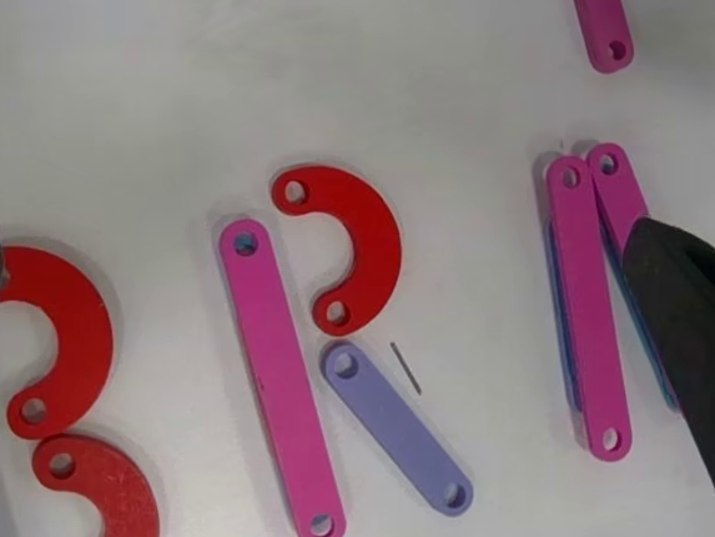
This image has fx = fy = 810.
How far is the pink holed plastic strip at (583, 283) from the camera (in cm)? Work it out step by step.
Actual span ≈ 13.1 cm
Edges: (565, 156), (610, 461)
Span in the image = √((610 − 565)² + (461 − 156)²) = 308 px
Distance from the camera = focal length × actual span ÷ span in the image = 810 × 13.1 ÷ 308 = 34.5 cm
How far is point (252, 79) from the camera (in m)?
0.32
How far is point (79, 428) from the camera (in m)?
0.30
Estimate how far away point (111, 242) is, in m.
0.31
